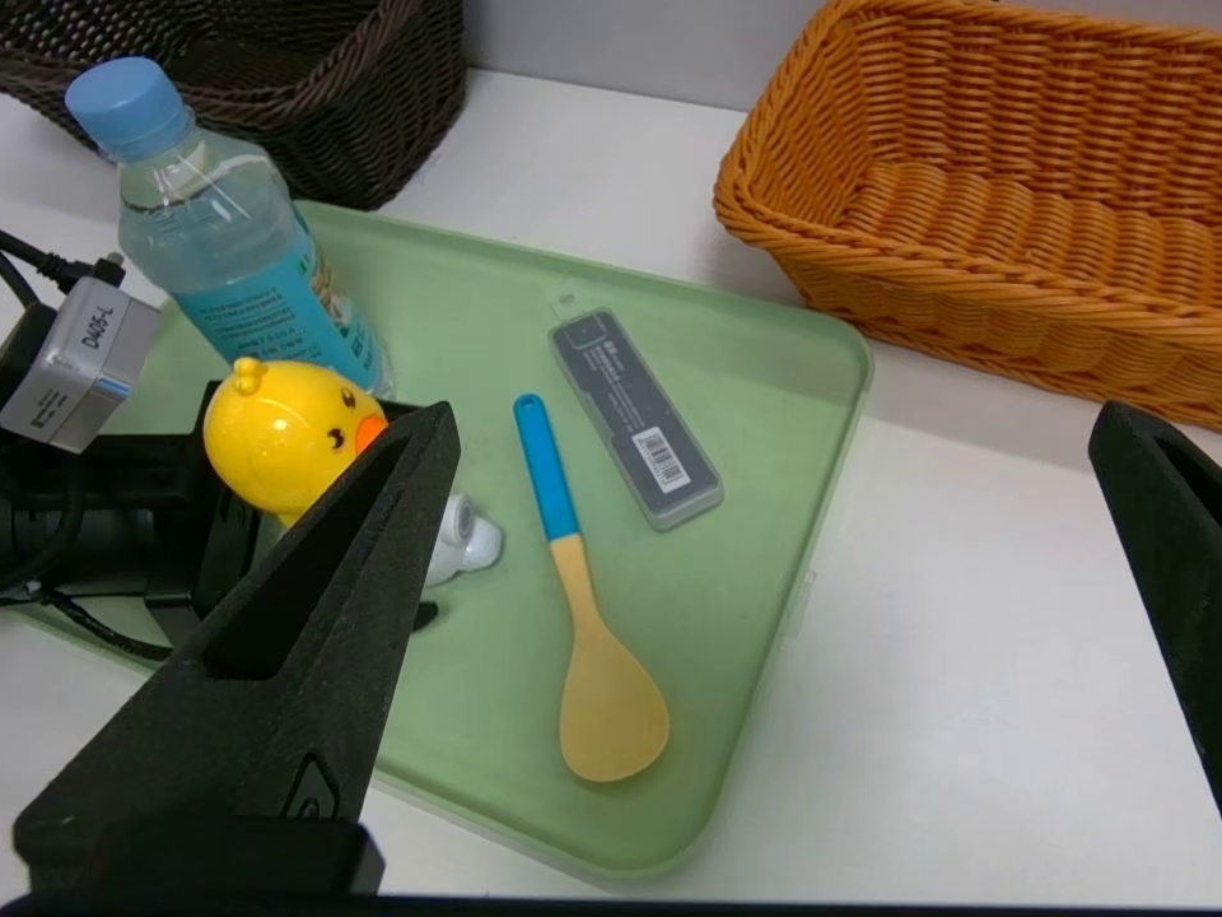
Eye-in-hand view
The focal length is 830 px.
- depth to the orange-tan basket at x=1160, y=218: 42.7 centimeters
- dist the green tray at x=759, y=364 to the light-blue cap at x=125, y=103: 26.7 centimeters
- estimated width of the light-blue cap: 3.2 centimeters
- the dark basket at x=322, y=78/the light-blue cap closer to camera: the light-blue cap
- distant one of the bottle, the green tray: the green tray
